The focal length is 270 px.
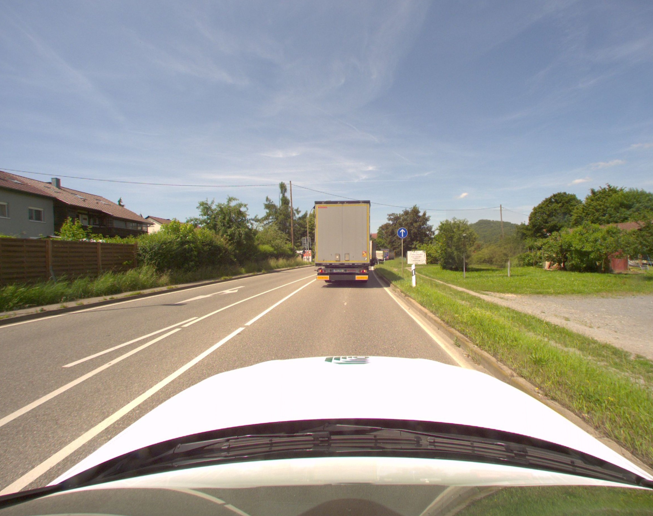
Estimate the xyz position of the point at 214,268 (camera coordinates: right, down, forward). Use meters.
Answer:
(-7.47, 0.71, 18.78)

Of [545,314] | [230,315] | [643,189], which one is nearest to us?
[230,315]

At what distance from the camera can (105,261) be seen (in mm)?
11966

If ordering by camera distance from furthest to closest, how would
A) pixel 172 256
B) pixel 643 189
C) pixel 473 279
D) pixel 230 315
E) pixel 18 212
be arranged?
pixel 643 189 → pixel 18 212 → pixel 473 279 → pixel 172 256 → pixel 230 315

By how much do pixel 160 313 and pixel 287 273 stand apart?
14886mm

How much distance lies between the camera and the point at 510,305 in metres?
9.36

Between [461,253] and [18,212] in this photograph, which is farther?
[18,212]

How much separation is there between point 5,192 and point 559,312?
127 feet

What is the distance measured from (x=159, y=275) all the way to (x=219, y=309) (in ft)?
26.3

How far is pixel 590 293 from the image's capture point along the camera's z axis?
11513 millimetres

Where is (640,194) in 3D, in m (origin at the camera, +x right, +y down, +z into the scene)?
(45.41, -9.02, 36.34)

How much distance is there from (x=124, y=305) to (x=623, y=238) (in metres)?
24.5

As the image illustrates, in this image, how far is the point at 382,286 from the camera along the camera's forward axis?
13.1 meters

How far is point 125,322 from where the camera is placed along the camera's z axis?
262 inches

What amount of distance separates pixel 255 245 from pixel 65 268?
15690 mm

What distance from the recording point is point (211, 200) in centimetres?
2277

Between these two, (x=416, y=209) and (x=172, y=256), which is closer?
(x=172, y=256)

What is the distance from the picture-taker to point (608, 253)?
55.6ft

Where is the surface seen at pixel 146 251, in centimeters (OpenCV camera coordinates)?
(-862, -31, 1370)

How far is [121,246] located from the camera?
12.8m

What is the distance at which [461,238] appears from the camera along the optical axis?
56.7 feet

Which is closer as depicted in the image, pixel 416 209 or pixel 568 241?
pixel 568 241

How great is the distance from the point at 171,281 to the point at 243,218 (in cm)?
1047
